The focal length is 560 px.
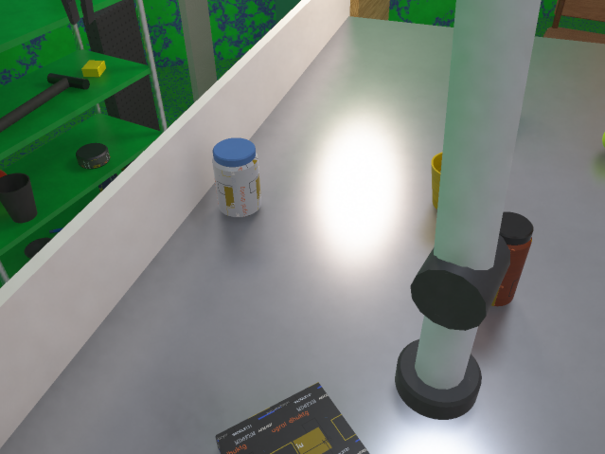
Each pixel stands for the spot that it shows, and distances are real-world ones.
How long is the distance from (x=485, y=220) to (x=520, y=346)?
1.076ft

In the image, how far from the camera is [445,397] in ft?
2.158

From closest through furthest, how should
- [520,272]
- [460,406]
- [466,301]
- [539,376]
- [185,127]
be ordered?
[466,301]
[460,406]
[539,376]
[520,272]
[185,127]

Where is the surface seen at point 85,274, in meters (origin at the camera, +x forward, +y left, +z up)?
(0.741, 0.287, -0.063)

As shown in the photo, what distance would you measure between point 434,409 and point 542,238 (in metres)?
0.407

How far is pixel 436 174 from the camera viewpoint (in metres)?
0.933

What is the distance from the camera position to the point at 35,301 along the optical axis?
660 millimetres

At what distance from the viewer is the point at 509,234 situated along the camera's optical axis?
2.386 ft

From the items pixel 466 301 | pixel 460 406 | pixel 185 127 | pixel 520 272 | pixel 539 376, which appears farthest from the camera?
pixel 185 127

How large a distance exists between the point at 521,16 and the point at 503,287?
0.465 metres

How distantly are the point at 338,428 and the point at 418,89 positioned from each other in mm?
926

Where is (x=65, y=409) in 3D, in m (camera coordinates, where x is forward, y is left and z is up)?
(0.692, 0.292, -0.226)

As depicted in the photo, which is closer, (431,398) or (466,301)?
(466,301)

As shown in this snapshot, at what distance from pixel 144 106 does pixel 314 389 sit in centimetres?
177.0

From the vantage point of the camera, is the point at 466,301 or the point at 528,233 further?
the point at 528,233

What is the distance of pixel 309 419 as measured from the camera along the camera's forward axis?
2.122 ft

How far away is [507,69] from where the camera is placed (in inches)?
16.42

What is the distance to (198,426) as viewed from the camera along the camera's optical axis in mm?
673

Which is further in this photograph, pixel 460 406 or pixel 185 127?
pixel 185 127

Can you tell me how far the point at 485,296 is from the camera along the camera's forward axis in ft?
1.753

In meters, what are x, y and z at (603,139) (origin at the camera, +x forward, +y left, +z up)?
(1.100, -0.591, 0.171)

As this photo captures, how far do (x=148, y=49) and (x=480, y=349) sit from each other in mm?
1163

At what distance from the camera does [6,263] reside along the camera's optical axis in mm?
1533
